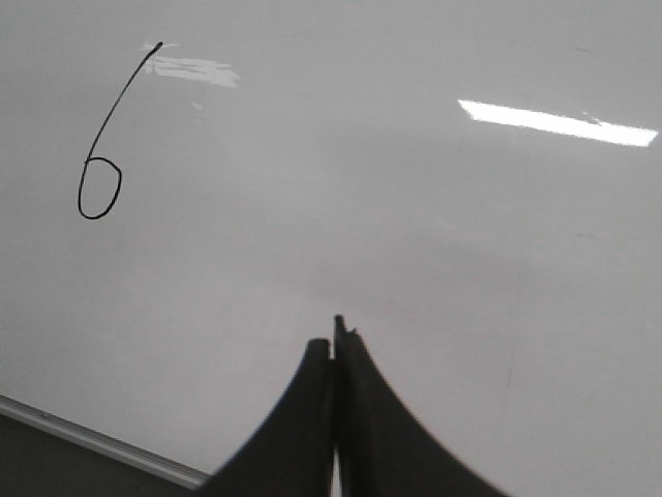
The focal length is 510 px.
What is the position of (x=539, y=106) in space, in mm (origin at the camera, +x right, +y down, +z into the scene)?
(118, -73, 286)

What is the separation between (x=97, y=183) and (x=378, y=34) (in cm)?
23.5

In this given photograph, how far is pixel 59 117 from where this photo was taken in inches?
15.39

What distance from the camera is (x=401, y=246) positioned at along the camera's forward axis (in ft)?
1.059

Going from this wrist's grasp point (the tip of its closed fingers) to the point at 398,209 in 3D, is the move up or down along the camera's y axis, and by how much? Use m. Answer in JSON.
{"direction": "up", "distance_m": 0.049}

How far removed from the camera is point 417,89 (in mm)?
305

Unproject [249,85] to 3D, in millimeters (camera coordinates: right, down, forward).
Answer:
(-52, -100, 338)

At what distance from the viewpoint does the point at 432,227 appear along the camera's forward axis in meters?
0.315

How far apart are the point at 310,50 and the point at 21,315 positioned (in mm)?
328

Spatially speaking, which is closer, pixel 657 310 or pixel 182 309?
pixel 657 310

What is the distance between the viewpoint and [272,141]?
339 millimetres

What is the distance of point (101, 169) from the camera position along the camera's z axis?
386 millimetres

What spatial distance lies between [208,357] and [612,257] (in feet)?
0.908

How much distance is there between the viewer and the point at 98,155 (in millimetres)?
385

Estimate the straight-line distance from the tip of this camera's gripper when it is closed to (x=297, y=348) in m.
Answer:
0.246

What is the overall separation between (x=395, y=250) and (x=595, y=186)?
118 mm

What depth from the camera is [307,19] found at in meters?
0.319

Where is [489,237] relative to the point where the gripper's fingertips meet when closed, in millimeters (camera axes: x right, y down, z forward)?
(94, -31, 189)

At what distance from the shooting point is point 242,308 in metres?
0.365

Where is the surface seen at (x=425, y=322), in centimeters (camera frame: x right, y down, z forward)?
(6.2, 5.5, 32.5)

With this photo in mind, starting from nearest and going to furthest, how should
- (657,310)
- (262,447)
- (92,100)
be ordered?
(262,447) → (657,310) → (92,100)

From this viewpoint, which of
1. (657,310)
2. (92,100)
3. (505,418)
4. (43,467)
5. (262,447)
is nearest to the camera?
(262,447)

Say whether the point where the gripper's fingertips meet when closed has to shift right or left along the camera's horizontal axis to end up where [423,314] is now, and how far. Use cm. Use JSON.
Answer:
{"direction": "right", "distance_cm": 5.8}

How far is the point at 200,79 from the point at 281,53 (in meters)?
0.062

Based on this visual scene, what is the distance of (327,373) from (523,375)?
25.4 cm

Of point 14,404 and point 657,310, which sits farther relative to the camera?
point 14,404
